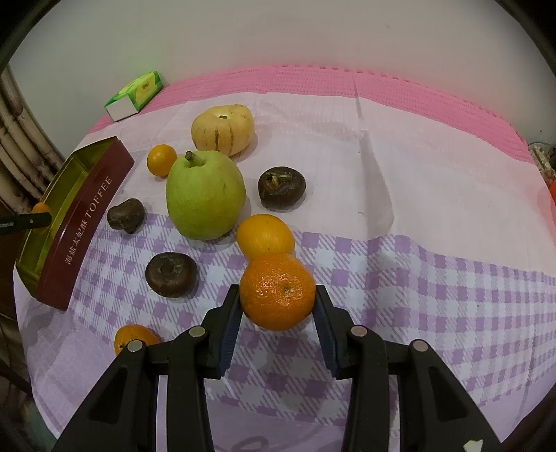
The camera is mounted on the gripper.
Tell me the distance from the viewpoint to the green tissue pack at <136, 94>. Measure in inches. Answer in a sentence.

The estimated depth of the green tissue pack at <136, 94> from the camera is 12.6 inches.

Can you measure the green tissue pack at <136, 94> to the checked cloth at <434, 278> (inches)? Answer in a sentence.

Measured point to point, the green tissue pack at <136, 94> and the checked cloth at <434, 278> are 23.2 inches apart.

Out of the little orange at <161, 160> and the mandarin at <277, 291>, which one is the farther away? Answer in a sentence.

Of the pair the little orange at <161, 160> and the mandarin at <277, 291>, the one farther out is the little orange.

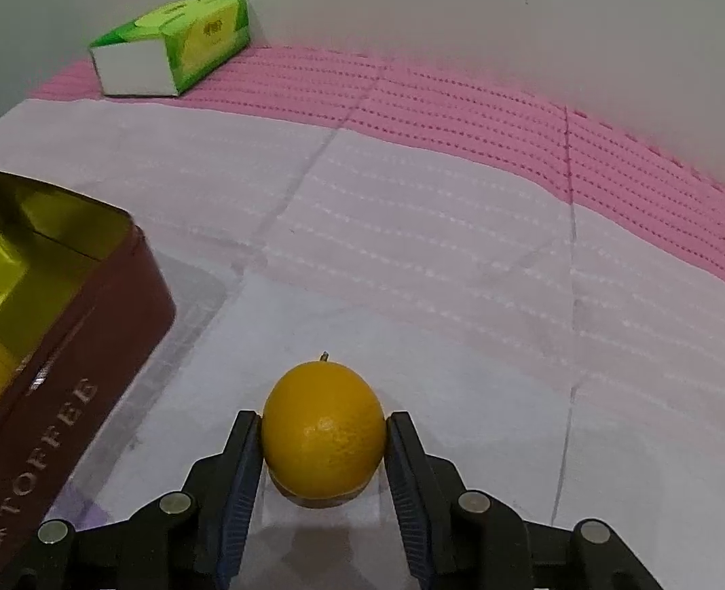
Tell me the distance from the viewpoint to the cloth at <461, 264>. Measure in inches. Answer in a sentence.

The estimated depth of the cloth at <461, 264> from the camera is 7.5 inches.

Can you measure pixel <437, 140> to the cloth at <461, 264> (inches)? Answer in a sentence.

Measured point to point, pixel <437, 140> and the cloth at <461, 264> are 4.3 inches apart.

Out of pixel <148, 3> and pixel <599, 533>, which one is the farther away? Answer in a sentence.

Of the pair pixel <148, 3> and pixel <599, 533>, the one farther out is pixel <148, 3>.

